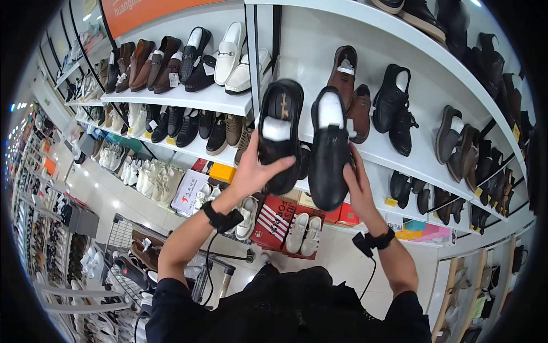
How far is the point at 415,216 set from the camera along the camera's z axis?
0.822 m

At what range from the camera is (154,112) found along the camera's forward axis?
0.904m

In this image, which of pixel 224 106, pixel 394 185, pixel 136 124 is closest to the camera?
pixel 224 106

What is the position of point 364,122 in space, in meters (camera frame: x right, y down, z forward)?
(0.292, -0.156, 0.498)

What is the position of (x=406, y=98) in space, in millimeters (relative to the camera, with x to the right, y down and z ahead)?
(442, -241, 425)

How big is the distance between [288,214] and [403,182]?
75.0 cm

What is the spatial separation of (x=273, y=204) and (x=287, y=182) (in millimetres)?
782

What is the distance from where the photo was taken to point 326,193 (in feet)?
1.088

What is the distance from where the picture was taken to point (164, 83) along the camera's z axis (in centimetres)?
53.3

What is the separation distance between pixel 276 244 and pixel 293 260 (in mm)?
499

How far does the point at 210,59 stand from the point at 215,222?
22.39 inches

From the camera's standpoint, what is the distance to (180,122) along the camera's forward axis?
2.968 ft

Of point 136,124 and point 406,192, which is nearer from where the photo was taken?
point 406,192

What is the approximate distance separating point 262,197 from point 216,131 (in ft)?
1.704

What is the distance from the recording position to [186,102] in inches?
22.25

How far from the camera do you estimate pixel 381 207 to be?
90.6cm

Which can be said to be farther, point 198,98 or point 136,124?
point 136,124

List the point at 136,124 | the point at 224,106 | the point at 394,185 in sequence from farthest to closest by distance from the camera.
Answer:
the point at 136,124 > the point at 394,185 > the point at 224,106

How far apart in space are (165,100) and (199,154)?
1.313 feet

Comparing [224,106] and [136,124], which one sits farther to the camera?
[136,124]

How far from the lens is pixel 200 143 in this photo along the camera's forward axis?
0.925 m

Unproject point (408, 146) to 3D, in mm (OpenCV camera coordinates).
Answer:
(479, -87, 483)

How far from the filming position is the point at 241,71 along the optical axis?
51.1cm
